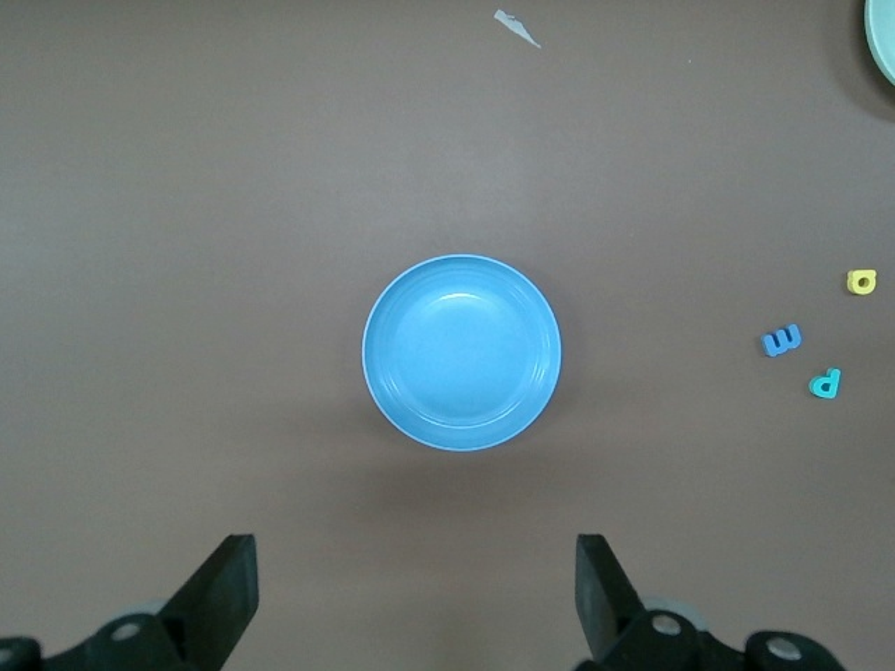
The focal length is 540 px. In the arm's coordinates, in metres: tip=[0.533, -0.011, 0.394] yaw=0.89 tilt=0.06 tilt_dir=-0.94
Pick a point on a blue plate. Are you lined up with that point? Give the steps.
Blue plate: at (462, 352)
Where the gripper would land: (447, 346)
Error right in the image ≈ 0.015 m
Error up in the image ≈ -0.007 m
Image right, in the arm's axes = (cos(yaw), sin(yaw)) = (cos(0.89), sin(0.89)) = (0.629, 0.777)
Image up, in the arm's axes = (-sin(yaw), cos(yaw)) = (-0.777, 0.629)
Move = error right × image right + error up × image up = 0.015 × (0.629, 0.777) + (-0.007) × (-0.777, 0.629) = (0.015, 0.007) m
Target = tip + move = (0.533, -0.011) + (0.015, 0.007) = (0.548, -0.004) m
Length of the move = √(0.015² + 0.007²) = 0.017 m
Lined up (within 0.02 m)? 0.017 < 0.02, so yes
